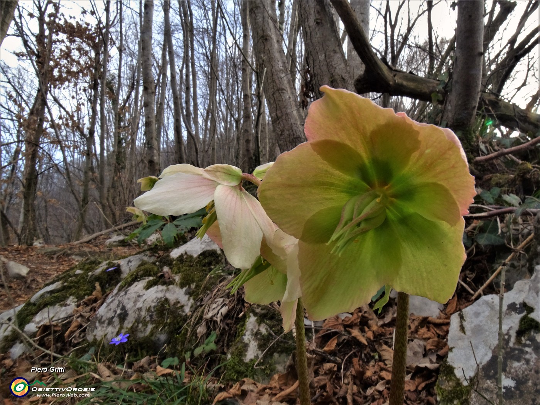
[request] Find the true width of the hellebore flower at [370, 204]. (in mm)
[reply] 71 millimetres
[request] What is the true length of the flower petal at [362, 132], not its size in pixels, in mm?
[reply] 39 millimetres
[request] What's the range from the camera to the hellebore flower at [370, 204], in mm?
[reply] 138 millimetres
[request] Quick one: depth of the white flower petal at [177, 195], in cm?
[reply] 15.0 centimetres
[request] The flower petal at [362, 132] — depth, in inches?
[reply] 5.2 inches
